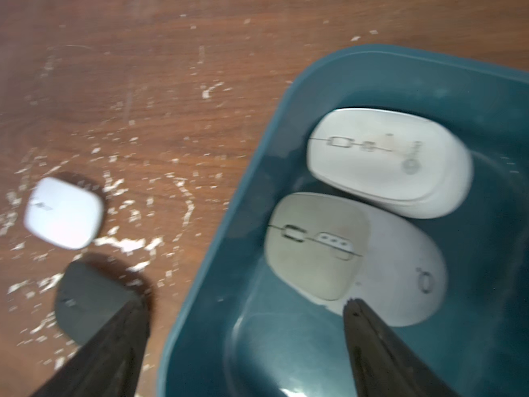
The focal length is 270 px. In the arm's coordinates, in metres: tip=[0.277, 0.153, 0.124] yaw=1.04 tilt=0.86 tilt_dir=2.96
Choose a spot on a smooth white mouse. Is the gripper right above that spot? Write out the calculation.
Smooth white mouse: at (345, 251)
Spot straight below the gripper: (299, 290)
Gap right in the image ≈ 0.034 m
Gap up in the image ≈ 0.022 m
Image right, in the arm's axes = (cos(yaw), sin(yaw)) = (cos(1.04), sin(1.04)) = (0.506, 0.862)
Image up, in the arm's axes = (-sin(yaw), cos(yaw)) = (-0.862, 0.506)
Move = gap right * image right + gap up * image up = 0.034 * (0.506, 0.862) + 0.022 * (-0.862, 0.506) = (-0.002, 0.040) m
Goal = tip + move = (0.277, 0.153) + (-0.002, 0.040) = (0.275, 0.193) m
Length of the move = sqrt((-0.002)^2 + 0.040^2) = 0.040 m
Lined up (within 0.02 m)? 0.040 >= 0.02, so no
